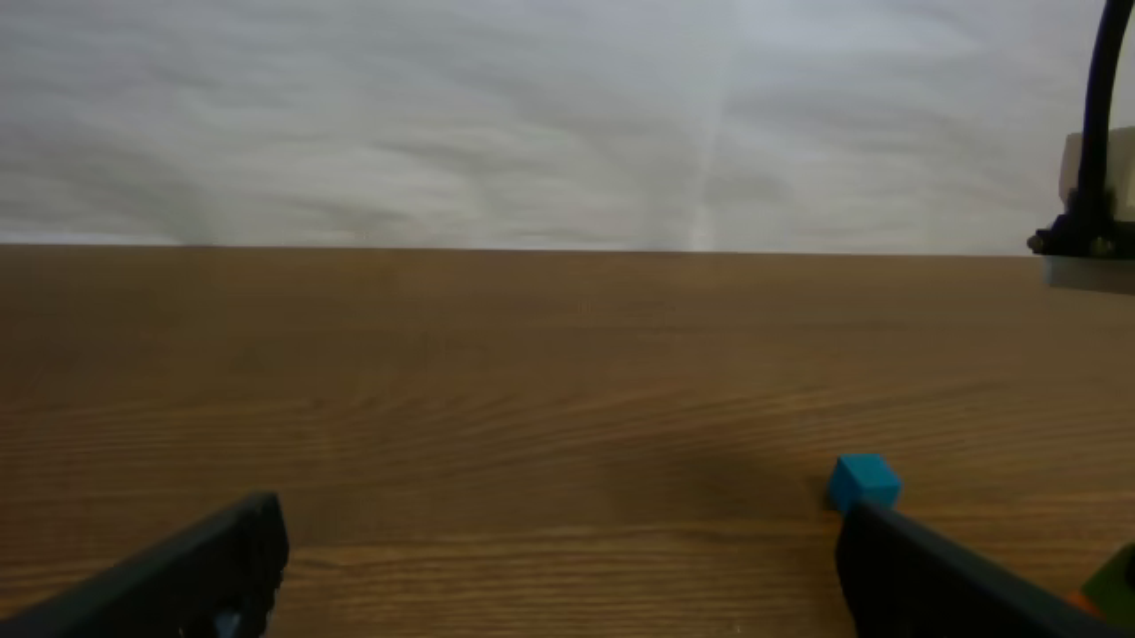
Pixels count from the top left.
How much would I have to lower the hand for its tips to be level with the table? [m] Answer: 0.173
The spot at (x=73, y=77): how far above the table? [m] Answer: 0.161
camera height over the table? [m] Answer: 0.252
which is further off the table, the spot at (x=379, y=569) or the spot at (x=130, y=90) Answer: spot at (x=130, y=90)
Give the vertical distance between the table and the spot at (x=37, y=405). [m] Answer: 0.000
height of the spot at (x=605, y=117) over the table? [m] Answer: 0.145
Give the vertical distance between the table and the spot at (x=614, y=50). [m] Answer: 0.207
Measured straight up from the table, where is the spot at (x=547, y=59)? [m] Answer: 0.196
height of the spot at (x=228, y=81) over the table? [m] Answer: 0.163
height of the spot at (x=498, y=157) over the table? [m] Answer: 0.101
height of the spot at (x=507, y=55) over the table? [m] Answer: 0.198
